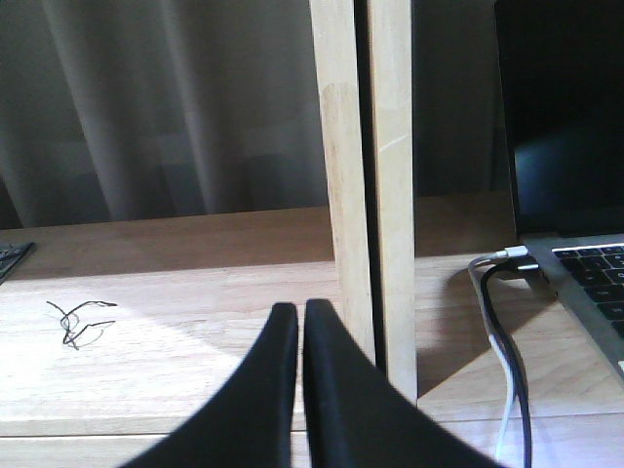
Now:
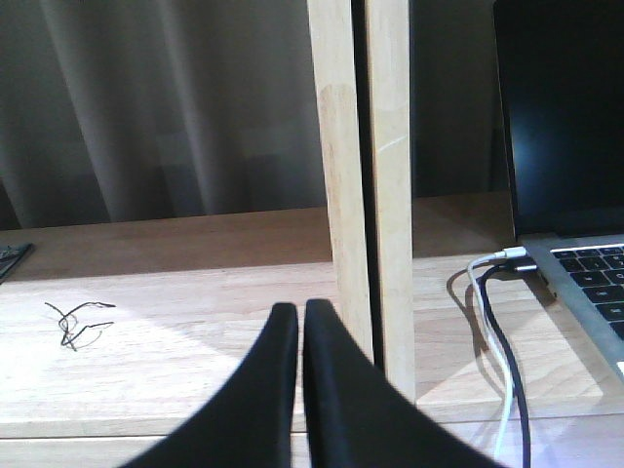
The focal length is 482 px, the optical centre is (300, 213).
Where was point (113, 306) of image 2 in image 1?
[114, 305]
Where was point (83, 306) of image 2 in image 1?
[84, 305]
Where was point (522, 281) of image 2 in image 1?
[523, 280]
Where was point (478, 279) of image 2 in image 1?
[479, 278]
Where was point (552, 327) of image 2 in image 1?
[553, 326]
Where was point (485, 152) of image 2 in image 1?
[486, 152]
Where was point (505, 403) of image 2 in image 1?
[506, 402]
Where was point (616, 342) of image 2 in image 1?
[617, 341]
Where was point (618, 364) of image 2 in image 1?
[620, 363]
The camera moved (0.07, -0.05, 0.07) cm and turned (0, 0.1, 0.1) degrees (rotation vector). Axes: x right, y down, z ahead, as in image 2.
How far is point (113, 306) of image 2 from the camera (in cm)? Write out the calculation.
In image 1: (114, 305)
Lens distortion: small
Corrected for the turn = (114, 305) rotated by (0, -0.1, -0.1) degrees = (113, 305)
Disparity in y = 305 − 306 = -1 px, too small to triangulate
Estimated depth ≈ 43.3 cm
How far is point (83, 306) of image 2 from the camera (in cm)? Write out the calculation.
In image 1: (84, 305)
Lens distortion: small
Corrected for the turn = (84, 305) rotated by (0, -0.1, -0.1) degrees = (83, 305)
Disparity in y = 305 − 306 = -1 px, too small to triangulate
Estimated depth ≈ 43.9 cm
